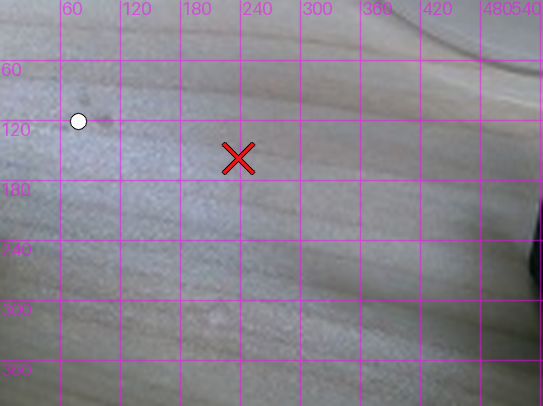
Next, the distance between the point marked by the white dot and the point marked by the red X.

2.5 cm

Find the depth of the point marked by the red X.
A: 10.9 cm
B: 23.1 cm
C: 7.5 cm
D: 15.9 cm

A

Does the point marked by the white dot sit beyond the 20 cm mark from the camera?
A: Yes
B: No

B

